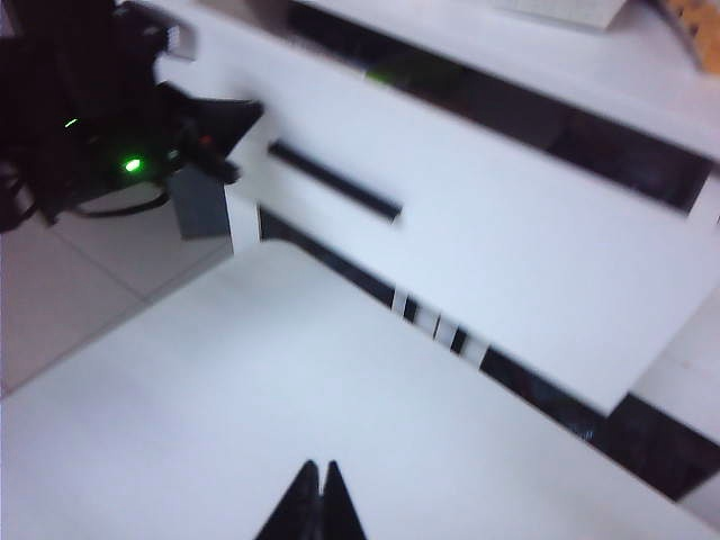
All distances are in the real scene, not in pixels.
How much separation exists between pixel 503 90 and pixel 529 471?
0.367 m

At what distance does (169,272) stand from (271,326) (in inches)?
44.27

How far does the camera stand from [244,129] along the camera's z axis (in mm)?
454

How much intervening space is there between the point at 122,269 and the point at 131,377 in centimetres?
118.4

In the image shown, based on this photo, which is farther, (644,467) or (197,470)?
(644,467)

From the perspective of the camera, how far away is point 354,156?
470 millimetres

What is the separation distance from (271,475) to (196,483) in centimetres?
6.8

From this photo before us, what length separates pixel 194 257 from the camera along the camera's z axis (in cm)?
166.6

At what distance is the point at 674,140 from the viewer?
1.203ft

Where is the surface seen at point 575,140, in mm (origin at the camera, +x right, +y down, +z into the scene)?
(180, -110, 442)

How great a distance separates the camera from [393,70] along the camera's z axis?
0.518m

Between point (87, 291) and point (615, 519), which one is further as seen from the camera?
point (87, 291)

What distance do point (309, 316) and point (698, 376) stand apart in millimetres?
403

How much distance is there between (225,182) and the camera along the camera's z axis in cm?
41.4

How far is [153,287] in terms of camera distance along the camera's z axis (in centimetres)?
156.3

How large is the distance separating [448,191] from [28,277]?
5.131 feet

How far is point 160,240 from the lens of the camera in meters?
1.708

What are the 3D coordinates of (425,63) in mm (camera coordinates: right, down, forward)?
(57, -198, 495)

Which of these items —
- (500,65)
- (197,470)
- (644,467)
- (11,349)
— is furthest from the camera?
(11,349)

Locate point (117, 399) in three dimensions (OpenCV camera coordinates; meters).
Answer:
(-0.254, 0.134, 0.524)

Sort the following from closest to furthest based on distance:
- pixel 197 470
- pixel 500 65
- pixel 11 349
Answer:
1. pixel 500 65
2. pixel 197 470
3. pixel 11 349

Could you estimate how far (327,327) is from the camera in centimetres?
61.3

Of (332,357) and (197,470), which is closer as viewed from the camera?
(197,470)
